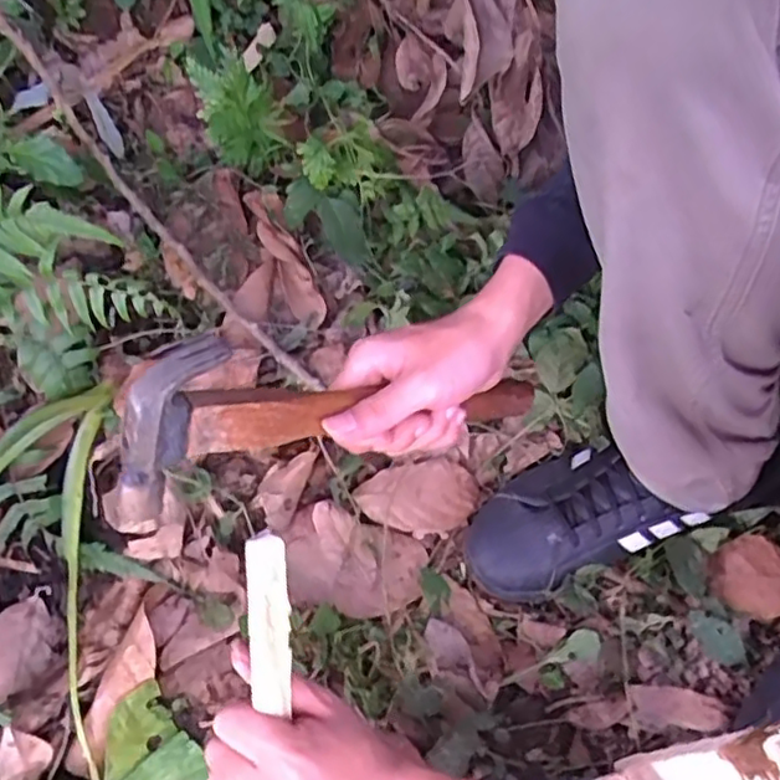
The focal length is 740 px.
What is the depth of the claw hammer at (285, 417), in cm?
43.0
